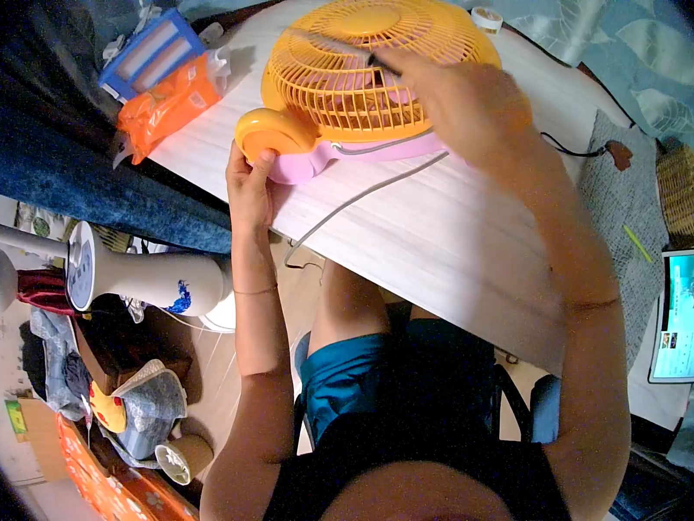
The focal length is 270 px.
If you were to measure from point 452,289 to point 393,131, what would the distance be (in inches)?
7.25

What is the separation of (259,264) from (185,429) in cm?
153.6

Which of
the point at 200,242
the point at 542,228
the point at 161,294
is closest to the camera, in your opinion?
the point at 542,228

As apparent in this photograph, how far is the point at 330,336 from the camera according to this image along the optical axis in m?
0.544

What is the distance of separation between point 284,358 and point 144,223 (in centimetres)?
52.9

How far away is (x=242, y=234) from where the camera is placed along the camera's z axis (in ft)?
0.971

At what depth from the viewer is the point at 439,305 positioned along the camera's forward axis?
0.287 metres

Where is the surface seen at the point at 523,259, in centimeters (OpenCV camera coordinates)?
(21.0, 0.0, 26.7)

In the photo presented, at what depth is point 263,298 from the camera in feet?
1.085

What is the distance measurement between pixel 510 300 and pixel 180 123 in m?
0.612

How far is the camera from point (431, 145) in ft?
1.019

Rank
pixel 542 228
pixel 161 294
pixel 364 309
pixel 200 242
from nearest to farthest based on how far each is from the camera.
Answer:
1. pixel 542 228
2. pixel 364 309
3. pixel 200 242
4. pixel 161 294

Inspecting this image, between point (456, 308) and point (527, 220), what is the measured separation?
0.458 ft

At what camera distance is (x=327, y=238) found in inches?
12.62

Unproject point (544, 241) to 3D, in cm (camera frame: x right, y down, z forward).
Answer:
(24.1, -2.3, 26.0)

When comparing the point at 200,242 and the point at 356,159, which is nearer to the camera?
the point at 356,159

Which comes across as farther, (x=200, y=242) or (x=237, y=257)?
(x=200, y=242)

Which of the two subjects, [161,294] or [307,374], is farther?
[161,294]

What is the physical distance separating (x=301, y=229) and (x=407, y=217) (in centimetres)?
13.1

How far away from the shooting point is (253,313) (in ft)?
1.071

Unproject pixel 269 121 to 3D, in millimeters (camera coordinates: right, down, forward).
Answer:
(-76, -134, 226)

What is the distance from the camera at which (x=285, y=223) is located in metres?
0.331

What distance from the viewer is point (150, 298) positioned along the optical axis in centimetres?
95.6
